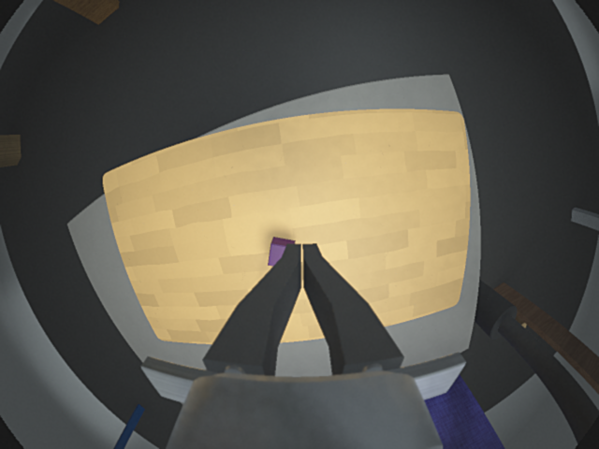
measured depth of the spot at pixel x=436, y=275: 11 in
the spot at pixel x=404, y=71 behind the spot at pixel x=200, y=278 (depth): 21 in
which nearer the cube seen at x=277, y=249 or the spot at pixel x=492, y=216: the cube seen at x=277, y=249
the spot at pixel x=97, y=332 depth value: 51 in
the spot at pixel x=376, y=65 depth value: 33 in
